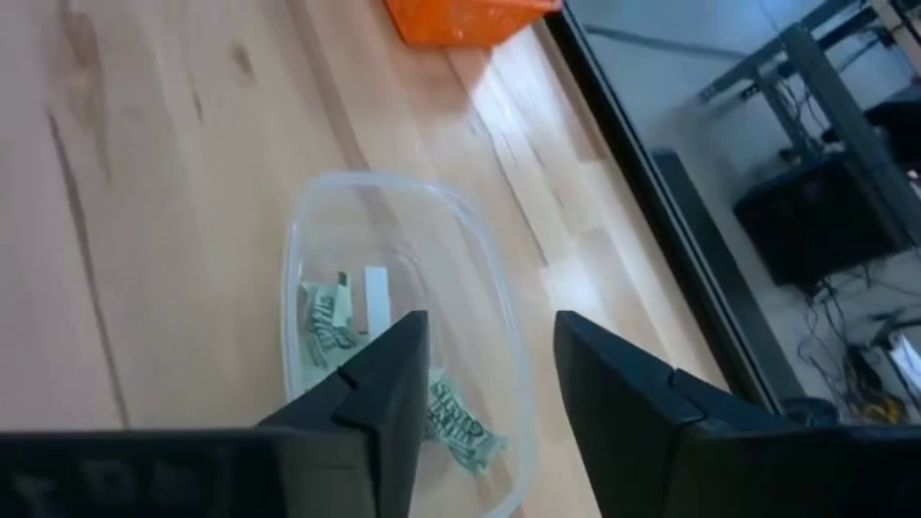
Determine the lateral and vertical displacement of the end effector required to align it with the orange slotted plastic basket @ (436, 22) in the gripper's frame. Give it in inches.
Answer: 1.0 to the left, 3.6 up
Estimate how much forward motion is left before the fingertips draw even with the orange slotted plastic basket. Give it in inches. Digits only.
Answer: 9.2
